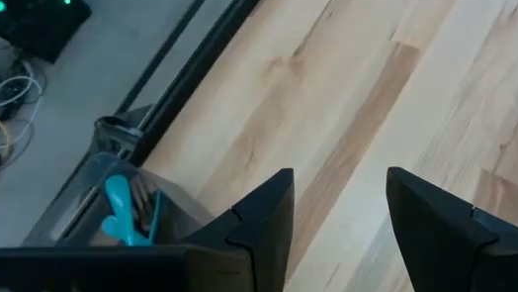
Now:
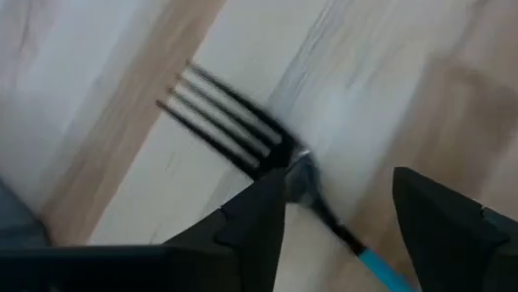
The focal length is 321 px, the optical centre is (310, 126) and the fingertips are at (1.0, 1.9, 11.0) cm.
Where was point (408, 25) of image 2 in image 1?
[470, 154]
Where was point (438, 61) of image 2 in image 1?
[487, 173]
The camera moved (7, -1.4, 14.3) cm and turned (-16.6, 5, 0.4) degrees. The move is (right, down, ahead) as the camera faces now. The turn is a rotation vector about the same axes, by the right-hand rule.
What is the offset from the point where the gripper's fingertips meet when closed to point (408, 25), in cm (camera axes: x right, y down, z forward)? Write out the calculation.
Same point in image 1: (470, 154)
Lens distortion: small
With the camera's turn undone = (470, 154) rotated by (16.6, -5, -0.4) degrees = (439, 60)
Shift in y = 60 - 25 = 35 px
Pixels from centre = 60 - 126 = -66 px
Depth = (focal length · move down - pixels from centre · move ahead) / shift = (321 · (-1.4) - (-66) · 14.3) / 35 = (-449.4 - (-943.8)) / 35 = 494.4 / 35 = 14.1 cm
Right of the camera = (x - centre x) · depth / focal length = (408 - 310) · 14.1 / 321 = 4.3 cm
Down from the camera = (y - centre y) · depth / focal length = (25 - 126) · 14.1 / 321 = -4.4 cm
From the fingertips = (right, down, depth) - fingertips = (4.3, -4.4, 14.1) - (1.0, 1.9, 11.0) = (3.3, -6.3, 3.1) cm
If I closed now, would that point be between the fingertips? no
